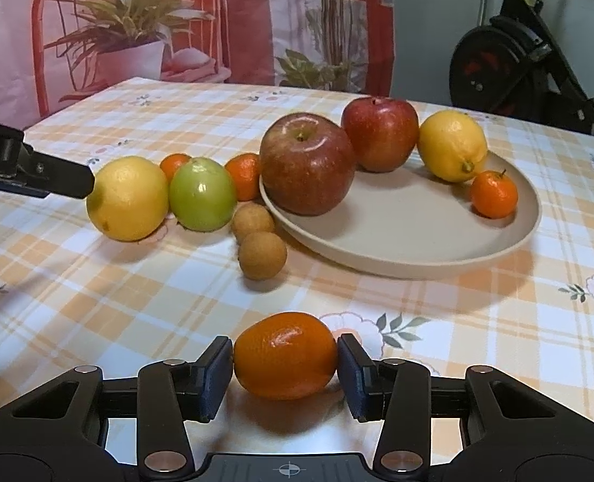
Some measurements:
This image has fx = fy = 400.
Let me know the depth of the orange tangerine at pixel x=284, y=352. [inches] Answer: about 5 inches
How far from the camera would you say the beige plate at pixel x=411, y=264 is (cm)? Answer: about 19 centimeters
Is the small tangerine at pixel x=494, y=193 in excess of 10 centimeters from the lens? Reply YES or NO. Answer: YES
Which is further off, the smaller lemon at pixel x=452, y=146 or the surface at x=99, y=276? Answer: the smaller lemon at pixel x=452, y=146
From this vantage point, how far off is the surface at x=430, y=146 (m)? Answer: about 0.28 meters
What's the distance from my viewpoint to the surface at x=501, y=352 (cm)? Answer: about 18 centimeters
